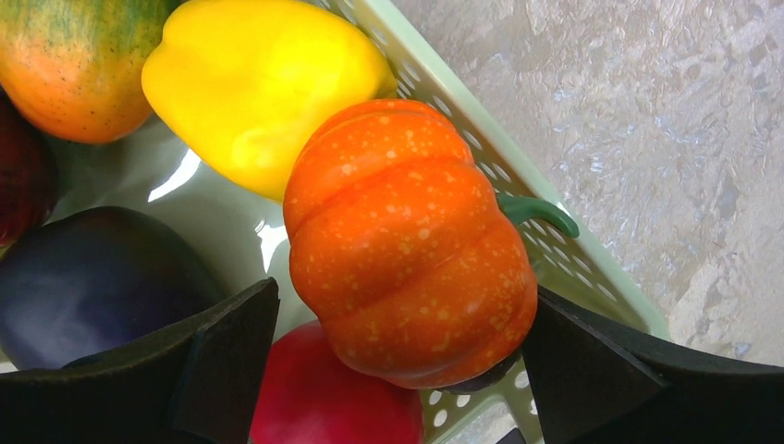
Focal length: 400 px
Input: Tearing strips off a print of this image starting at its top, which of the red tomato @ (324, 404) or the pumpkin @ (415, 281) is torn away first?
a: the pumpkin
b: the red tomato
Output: a
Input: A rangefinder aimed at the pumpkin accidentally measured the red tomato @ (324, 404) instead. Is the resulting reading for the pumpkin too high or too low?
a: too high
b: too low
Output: a
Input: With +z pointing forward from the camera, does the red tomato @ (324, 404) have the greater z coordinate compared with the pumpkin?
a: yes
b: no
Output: a
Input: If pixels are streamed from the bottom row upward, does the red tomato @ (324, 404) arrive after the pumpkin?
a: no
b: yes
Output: a
